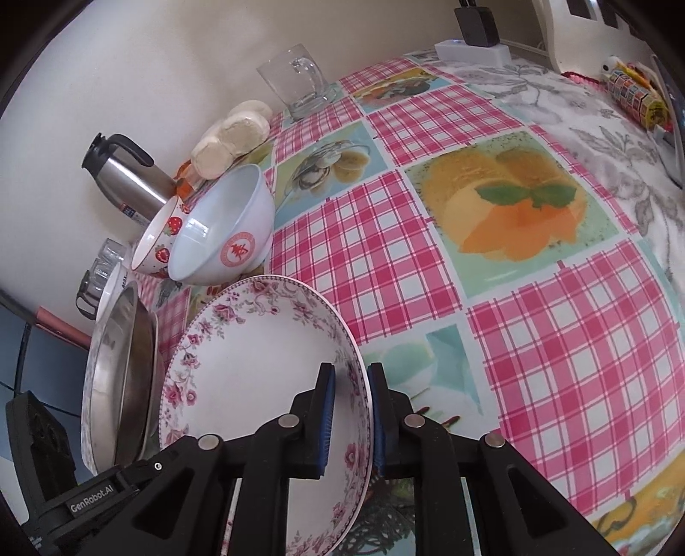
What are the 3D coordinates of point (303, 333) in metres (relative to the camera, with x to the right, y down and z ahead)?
(-0.026, 0.019, 0.155)

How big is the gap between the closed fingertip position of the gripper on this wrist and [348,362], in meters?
0.013

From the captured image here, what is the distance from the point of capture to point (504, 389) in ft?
0.318

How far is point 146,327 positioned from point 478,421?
10.20 inches

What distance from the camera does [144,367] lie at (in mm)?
166

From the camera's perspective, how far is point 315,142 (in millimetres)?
264

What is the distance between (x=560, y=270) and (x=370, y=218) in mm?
125

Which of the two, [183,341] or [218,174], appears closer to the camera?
[183,341]

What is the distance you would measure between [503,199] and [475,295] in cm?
6.9

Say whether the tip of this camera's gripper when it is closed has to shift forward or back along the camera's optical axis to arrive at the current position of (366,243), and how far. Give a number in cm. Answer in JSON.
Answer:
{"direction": "forward", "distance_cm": 3.7}

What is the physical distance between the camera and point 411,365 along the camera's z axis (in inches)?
4.84

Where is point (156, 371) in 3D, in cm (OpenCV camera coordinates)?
(-16.7, 6.1, 18.0)

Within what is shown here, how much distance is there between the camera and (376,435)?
0.077 meters

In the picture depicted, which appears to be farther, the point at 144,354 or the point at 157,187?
the point at 157,187

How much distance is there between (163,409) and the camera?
161 mm

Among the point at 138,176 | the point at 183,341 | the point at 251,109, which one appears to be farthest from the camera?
the point at 138,176

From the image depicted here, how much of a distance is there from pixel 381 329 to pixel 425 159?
0.136 m

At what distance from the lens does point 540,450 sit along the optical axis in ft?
0.253

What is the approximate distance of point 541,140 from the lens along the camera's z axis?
0.436 ft

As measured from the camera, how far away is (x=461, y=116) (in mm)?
180

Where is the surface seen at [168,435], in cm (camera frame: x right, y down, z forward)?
(-14.0, 10.5, 15.1)

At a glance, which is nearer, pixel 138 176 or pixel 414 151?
pixel 414 151

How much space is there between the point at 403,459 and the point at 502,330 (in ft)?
0.257

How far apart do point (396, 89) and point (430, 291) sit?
0.289 meters

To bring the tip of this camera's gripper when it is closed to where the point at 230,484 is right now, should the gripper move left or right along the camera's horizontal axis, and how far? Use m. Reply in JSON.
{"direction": "left", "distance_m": 0.037}

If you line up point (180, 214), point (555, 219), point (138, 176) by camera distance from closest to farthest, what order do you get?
point (555, 219) → point (180, 214) → point (138, 176)

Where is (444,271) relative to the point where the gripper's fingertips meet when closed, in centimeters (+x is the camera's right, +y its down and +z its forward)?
(5.1, -5.2, 0.5)
